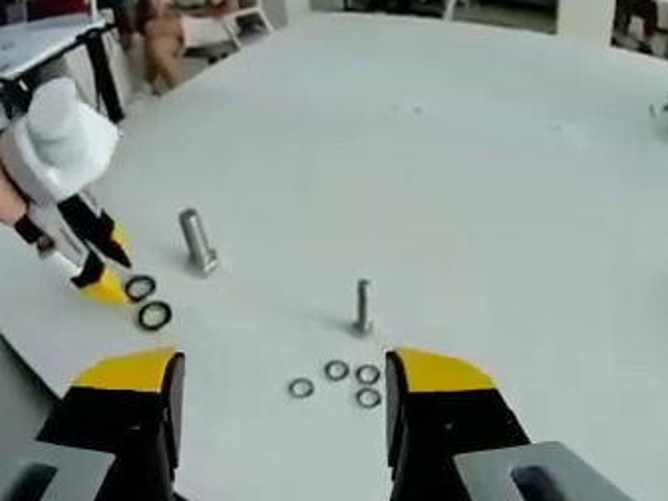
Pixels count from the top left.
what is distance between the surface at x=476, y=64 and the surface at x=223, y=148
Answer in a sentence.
The real-world distance between the surface at x=476, y=64 and the surface at x=223, y=148 is approximately 53.5 centimetres.
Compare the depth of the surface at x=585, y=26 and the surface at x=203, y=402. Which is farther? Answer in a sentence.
Looking at the surface at x=585, y=26 and the surface at x=203, y=402, the one further back is the surface at x=585, y=26.
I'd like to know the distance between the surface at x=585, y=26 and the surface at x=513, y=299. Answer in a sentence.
The real-world distance between the surface at x=585, y=26 and the surface at x=513, y=299 is approximately 275.5 centimetres.
